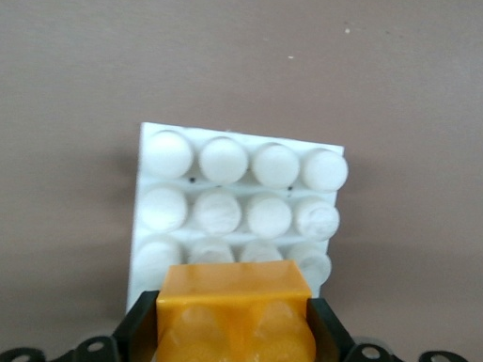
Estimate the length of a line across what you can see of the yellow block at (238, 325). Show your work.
Physical span ≈ 5.7 cm
Edges: (158, 329), (306, 323)
Apparent span = √((306 - 158)² + (329 - 323)²) = 148 px
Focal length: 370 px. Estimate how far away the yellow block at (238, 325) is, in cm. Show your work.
Depth = focal length × physical span / apparent span = 370 × 5.7 / 148 = 14.2 cm
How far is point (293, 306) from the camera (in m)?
0.143
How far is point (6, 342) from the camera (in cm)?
22.4
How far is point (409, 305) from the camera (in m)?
0.284
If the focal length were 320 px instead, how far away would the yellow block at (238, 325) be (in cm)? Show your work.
Depth = focal length × physical span / apparent span = 320 × 5.7 / 148 = 12.3 cm
